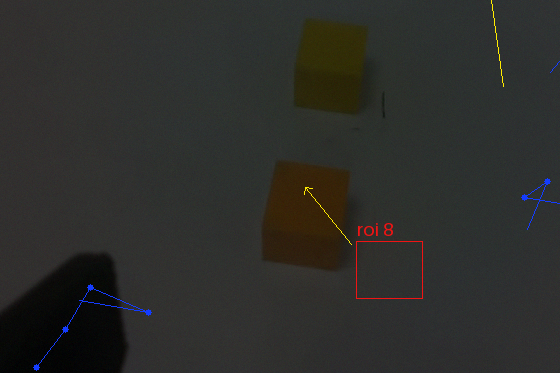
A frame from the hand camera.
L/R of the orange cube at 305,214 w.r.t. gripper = left
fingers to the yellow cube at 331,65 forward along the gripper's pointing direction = 0.30 meters
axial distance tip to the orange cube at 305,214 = 0.21 meters
